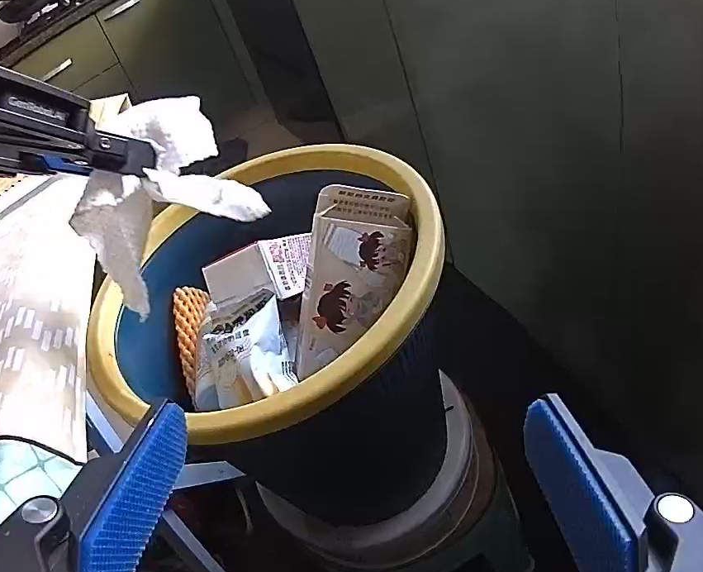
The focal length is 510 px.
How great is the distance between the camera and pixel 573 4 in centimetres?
36.6

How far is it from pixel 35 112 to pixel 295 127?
4.983 ft

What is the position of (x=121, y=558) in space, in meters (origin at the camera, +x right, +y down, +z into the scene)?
(-0.040, 0.048, 0.074)

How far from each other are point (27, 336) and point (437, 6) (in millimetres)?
561

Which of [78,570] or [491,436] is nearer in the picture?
[78,570]

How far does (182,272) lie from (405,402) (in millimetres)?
200

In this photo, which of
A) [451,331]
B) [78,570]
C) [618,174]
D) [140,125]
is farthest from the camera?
[451,331]

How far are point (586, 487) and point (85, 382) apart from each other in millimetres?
272

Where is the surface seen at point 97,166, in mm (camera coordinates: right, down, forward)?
(-121, -56, 216)

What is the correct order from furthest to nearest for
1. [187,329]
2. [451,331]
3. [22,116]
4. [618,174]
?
[451,331] → [618,174] → [187,329] → [22,116]

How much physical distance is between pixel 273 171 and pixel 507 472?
2.092 feet

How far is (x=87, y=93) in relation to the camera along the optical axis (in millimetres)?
1608

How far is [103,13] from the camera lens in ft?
4.850

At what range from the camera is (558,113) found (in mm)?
481

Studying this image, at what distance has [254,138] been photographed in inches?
74.93

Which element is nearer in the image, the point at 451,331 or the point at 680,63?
the point at 680,63

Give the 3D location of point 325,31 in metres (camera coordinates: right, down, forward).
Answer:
(-0.050, -0.496, 0.908)

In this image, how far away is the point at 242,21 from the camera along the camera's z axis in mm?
1385

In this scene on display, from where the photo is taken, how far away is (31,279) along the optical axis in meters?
0.286

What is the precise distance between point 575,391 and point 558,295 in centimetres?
20.3

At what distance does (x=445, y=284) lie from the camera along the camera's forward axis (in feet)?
3.401

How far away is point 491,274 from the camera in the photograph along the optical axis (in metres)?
0.880

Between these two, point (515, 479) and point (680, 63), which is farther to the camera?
point (515, 479)
